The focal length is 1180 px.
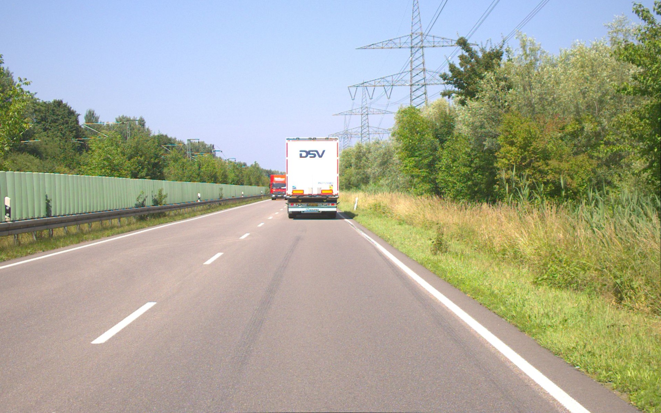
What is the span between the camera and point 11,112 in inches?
1449

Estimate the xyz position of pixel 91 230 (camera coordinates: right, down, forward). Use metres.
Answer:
(-7.46, 0.88, 37.17)

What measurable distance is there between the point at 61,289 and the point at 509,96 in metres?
30.0

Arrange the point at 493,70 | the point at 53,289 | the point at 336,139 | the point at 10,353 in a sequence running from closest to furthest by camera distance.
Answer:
the point at 10,353
the point at 53,289
the point at 493,70
the point at 336,139

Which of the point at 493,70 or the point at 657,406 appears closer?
the point at 657,406

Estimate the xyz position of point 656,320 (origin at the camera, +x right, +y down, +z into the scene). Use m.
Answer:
(3.78, 1.35, 13.57)

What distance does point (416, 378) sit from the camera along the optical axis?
9.35 m

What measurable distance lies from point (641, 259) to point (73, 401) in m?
8.94

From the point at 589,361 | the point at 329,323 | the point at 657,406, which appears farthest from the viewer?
the point at 329,323

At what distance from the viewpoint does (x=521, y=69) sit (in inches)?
1735

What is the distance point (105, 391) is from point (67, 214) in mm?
26091

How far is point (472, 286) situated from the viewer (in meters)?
17.3

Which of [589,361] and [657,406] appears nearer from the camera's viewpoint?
[657,406]

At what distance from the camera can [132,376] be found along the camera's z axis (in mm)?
9512

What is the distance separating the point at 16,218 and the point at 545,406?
72.4 ft

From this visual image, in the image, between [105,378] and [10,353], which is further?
[10,353]

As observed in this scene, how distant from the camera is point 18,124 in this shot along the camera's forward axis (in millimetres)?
36671

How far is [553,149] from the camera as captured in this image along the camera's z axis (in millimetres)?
41706

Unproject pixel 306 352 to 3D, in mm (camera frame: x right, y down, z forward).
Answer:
(-201, 1371, 10810)

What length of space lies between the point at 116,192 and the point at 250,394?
113 feet

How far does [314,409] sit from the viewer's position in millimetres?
8075

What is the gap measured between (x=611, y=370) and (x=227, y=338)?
4.07 m

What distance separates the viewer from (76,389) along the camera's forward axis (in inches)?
349
